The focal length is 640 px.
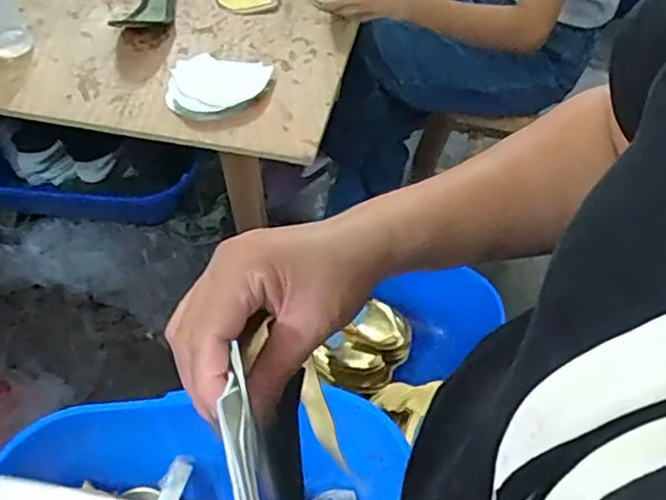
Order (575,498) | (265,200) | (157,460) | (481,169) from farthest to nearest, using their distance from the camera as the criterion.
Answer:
(265,200), (157,460), (481,169), (575,498)

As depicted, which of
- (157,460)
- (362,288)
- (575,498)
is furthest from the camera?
(157,460)

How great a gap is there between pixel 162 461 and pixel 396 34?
0.781m

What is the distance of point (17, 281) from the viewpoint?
5.376 ft

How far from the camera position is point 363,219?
34.8 cm

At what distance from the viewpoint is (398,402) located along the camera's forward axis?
1.252 meters

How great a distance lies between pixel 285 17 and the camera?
108.0 cm

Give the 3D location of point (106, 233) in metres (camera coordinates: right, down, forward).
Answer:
(-0.565, -0.041, 1.584)

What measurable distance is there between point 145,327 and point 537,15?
3.517 ft

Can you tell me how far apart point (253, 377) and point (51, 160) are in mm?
1460

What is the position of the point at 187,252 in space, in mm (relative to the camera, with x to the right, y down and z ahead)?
(-343, 4, 1498)

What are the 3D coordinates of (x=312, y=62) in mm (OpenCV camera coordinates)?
(-33, -301, 1024)

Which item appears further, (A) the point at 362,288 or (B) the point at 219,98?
(B) the point at 219,98

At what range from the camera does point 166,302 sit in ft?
4.927

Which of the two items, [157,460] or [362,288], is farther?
[157,460]

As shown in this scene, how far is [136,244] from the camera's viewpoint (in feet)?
5.158

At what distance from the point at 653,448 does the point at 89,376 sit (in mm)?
1416

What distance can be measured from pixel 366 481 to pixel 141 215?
0.969 metres

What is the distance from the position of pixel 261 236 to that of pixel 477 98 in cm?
99.6

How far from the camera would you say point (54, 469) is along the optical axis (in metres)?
0.800

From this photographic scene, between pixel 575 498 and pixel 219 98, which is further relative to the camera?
pixel 219 98

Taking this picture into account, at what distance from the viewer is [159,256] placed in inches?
59.75

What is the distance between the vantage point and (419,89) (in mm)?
1156
